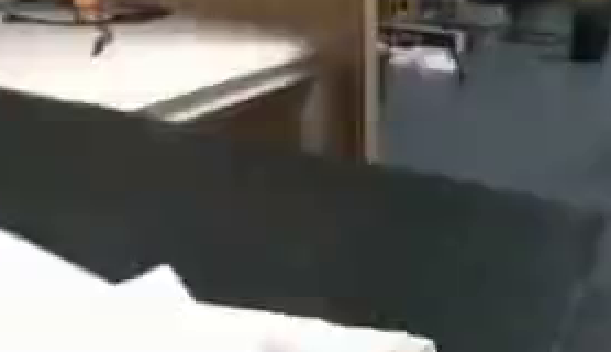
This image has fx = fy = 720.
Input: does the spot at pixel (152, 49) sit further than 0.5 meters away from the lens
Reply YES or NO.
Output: YES
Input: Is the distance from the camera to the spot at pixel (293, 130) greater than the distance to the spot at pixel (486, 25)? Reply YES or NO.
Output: NO
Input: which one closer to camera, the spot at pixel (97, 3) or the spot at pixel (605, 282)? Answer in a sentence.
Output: Out of the spot at pixel (97, 3) and the spot at pixel (605, 282), closest to the camera is the spot at pixel (605, 282).
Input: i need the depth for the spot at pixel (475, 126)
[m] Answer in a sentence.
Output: The range from the camera to the spot at pixel (475, 126) is 3.68 meters.
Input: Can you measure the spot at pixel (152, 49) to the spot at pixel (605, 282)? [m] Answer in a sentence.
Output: The Euclidean distance from the spot at pixel (152, 49) to the spot at pixel (605, 282) measures 0.89 meters.
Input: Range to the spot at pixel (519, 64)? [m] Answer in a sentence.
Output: In this image, the depth of the spot at pixel (519, 64) is roughly 5.07 meters.
